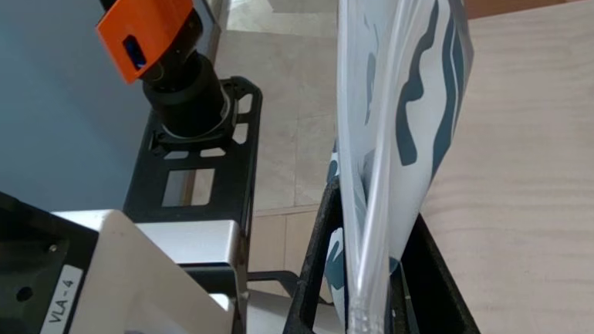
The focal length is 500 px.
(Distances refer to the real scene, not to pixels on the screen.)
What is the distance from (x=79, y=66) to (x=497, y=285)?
3.089 ft

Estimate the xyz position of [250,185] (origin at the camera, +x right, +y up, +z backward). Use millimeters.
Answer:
(-53, -22, -593)

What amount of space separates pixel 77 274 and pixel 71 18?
85.8 cm

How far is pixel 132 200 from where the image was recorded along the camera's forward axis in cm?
60.4

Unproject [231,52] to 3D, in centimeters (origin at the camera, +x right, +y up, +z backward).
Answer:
(-22.4, 40.1, -179.6)

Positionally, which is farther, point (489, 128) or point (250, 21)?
point (250, 21)

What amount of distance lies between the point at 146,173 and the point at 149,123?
83 mm

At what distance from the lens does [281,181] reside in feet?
4.529

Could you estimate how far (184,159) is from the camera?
0.634 meters

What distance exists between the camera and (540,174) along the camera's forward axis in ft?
1.056

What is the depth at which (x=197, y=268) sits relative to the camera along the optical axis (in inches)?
20.97

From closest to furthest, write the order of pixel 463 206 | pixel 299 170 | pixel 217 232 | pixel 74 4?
pixel 463 206 → pixel 217 232 → pixel 74 4 → pixel 299 170

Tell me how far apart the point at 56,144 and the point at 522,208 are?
3.395 ft

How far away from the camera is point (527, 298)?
0.912 feet

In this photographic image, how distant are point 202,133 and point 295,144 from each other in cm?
82.8

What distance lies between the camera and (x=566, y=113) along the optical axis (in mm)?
344

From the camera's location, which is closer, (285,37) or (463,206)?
(463,206)

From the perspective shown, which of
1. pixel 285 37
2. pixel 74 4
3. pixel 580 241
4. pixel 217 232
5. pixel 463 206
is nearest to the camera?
pixel 580 241

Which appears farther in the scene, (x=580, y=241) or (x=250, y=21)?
(x=250, y=21)

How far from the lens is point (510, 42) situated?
15.66 inches

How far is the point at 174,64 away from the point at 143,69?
0.034 m

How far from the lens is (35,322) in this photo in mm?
250

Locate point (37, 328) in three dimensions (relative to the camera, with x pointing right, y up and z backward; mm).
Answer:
(-129, -81, -248)
